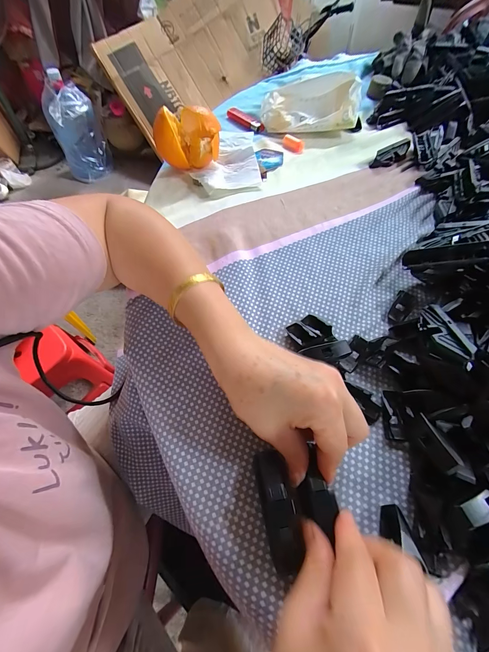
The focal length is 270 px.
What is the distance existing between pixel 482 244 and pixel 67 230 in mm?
367

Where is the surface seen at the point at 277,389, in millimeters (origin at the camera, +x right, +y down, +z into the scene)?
(20, 40, 162)

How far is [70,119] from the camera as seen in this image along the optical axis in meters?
1.641

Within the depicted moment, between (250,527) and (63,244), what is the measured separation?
255 mm

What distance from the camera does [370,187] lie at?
15.38 inches

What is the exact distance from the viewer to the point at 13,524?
0.541ft

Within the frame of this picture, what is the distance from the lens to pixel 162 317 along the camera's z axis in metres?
0.271

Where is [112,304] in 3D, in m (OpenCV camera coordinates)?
(-0.639, -0.094, 1.293)

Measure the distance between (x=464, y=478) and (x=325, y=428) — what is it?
4.16 inches

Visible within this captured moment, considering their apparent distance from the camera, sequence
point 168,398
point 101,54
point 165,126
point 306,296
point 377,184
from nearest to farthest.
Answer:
point 168,398 < point 306,296 < point 165,126 < point 377,184 < point 101,54

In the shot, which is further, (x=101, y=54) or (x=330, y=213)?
(x=101, y=54)

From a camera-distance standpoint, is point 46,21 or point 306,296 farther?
point 46,21

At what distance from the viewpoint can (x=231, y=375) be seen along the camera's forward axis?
0.570 ft

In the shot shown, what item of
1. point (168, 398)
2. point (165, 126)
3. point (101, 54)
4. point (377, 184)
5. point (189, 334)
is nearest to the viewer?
point (168, 398)

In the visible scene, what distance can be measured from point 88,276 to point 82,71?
8.558 ft

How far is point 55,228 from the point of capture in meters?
0.211

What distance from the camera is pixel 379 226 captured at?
0.347 metres

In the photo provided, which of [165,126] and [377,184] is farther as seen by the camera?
[377,184]

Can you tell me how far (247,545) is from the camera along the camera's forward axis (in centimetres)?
17.5

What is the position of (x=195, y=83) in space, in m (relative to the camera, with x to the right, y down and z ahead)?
(-0.332, -1.608, 1.887)

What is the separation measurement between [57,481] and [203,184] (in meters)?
0.372

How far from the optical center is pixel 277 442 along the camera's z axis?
0.584 feet

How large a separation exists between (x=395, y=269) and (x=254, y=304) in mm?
165
